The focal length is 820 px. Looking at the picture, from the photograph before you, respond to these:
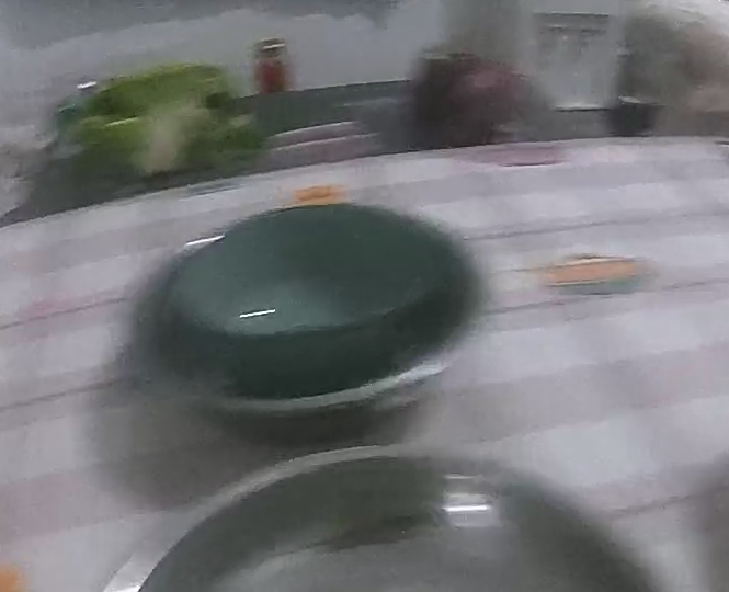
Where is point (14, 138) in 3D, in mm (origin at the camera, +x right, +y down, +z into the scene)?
(-859, -409, 1852)

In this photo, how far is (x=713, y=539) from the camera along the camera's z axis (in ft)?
0.956

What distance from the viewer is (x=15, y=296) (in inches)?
19.27

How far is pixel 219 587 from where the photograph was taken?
268 mm

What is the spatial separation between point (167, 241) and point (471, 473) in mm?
310

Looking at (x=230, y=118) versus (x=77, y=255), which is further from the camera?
(x=230, y=118)

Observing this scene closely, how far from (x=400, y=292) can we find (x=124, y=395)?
0.480 ft

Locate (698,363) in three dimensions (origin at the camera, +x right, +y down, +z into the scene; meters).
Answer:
(0.167, 0.031, 0.387)

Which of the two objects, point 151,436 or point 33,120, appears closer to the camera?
point 151,436

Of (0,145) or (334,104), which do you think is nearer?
(334,104)

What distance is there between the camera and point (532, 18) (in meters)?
1.889

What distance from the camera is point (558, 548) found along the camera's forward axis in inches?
10.49

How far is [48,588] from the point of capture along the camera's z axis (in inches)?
11.73

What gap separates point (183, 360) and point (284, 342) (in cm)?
4.9

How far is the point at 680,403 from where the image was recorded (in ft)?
1.187

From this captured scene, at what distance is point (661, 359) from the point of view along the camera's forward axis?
1.283 ft

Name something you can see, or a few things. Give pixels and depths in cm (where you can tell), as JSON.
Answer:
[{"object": "dark red pot", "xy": [471, 93], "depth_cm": 71.3}, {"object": "dark green bowl", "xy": [314, 307]}, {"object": "wide steel bowl", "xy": [412, 577], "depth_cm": 28.1}]

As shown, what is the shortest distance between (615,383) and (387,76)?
1922mm
